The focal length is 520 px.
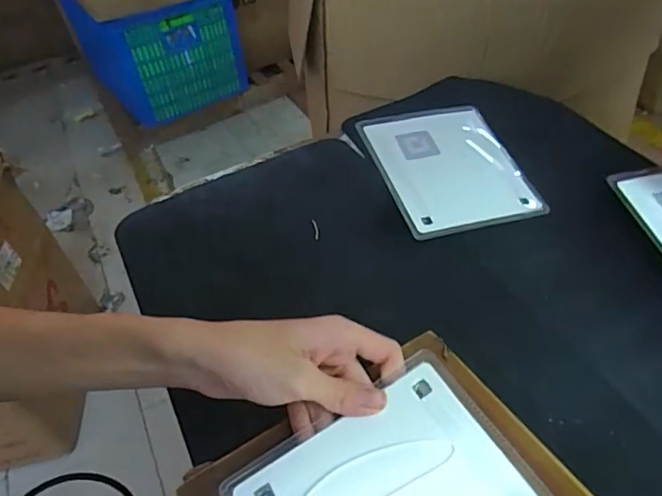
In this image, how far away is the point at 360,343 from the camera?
0.333 metres

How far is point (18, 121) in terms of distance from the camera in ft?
6.506

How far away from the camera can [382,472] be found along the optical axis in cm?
30.3

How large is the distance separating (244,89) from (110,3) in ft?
2.252

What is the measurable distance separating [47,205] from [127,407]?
0.863 metres

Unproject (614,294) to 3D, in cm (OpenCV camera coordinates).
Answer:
(24.9, 4.1, 44.6)

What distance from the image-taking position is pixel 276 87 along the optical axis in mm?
2209

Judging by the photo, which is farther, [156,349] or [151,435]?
[151,435]

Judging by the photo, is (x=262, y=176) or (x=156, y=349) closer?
(x=156, y=349)

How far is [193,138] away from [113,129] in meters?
0.319

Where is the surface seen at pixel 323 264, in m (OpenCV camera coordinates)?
(-0.007, 0.017, 0.527)

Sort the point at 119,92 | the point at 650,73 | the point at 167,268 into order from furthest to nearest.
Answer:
the point at 119,92, the point at 650,73, the point at 167,268

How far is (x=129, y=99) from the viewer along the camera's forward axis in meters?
1.929

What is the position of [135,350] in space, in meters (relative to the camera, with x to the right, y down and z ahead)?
(-0.120, 0.063, 0.325)

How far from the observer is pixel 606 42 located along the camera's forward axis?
0.734m

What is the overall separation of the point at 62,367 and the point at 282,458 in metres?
0.152

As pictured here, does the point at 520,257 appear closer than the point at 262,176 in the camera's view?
Yes

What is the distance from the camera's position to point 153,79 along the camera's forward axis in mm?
1793

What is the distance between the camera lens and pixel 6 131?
77.27 inches

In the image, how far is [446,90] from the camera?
725mm

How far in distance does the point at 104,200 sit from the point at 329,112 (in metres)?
1.197

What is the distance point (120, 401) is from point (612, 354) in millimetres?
1124

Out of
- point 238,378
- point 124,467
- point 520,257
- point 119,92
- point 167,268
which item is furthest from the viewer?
point 119,92
